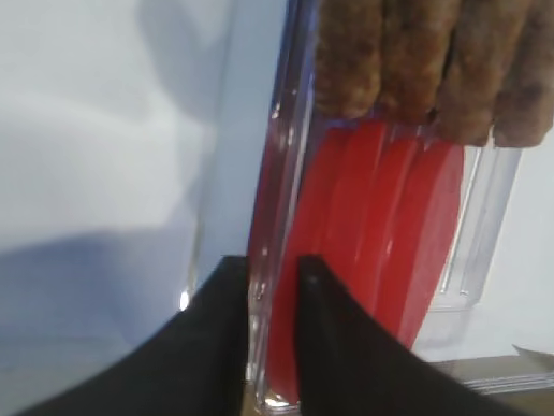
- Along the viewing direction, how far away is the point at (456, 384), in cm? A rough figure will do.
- About 7 cm.
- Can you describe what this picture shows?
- A close-up looks down on a clear plastic tray holding a row of brown patty-like pieces above a row of red slices, with blurry dark gripper fingers at the bottom.
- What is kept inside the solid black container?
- It's clear, not black; it holds brown pieces and red slices.
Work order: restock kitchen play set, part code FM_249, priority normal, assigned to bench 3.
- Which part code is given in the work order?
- FM_249
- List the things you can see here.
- brown patty-like pieces, red slices, clear plastic tray, dark gripper fingers
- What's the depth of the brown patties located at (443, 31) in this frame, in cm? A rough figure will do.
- About 11 cm.
